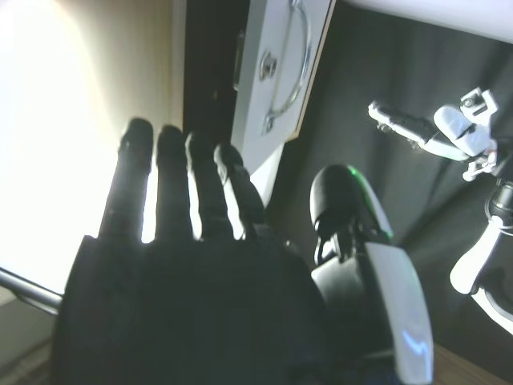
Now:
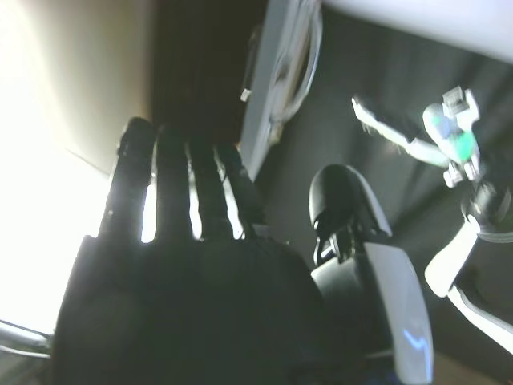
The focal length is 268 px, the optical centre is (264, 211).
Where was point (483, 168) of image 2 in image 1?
[501, 165]
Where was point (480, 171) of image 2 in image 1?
[497, 168]
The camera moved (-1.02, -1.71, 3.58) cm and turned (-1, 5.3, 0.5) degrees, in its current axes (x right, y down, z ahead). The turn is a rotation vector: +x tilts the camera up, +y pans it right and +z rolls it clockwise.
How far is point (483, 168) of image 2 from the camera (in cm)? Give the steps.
Same point in image 1: (501, 165)
Lens distortion: too large to triangulate
Depth: about 44.1 cm
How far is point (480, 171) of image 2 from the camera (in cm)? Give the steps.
Same point in image 1: (497, 168)
Lens distortion: too large to triangulate
Depth: about 44.2 cm
